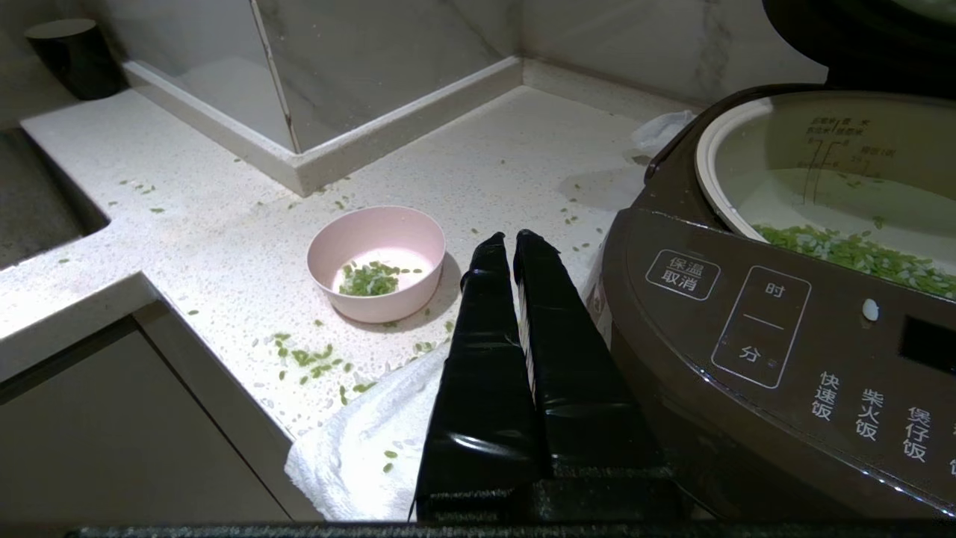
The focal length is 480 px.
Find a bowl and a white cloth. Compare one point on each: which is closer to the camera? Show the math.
Bowl: pixel (386, 234), depth ≈ 45.9 cm
White cloth: pixel (337, 462), depth ≈ 31.2 cm
Comparison: 31.2 < 45.9
Closer: white cloth
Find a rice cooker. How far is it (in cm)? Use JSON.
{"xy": [785, 353], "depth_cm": 14.7}
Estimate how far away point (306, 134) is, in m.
0.523
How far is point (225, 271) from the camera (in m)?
0.456
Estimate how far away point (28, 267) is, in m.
0.467
